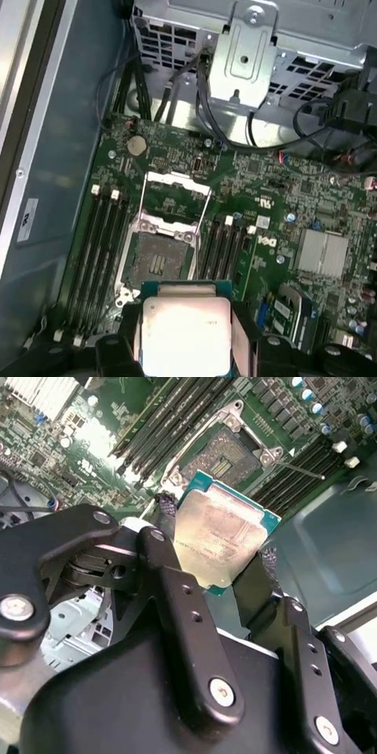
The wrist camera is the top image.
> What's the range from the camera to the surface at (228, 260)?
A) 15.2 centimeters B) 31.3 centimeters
B
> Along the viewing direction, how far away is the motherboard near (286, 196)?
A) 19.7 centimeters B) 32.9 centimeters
B
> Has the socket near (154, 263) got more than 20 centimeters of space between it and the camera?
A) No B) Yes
B
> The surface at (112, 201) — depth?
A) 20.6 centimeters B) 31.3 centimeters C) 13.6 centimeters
B
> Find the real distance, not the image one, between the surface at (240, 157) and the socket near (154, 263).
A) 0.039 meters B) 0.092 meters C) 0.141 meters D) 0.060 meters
C
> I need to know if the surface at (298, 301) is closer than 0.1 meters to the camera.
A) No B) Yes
A
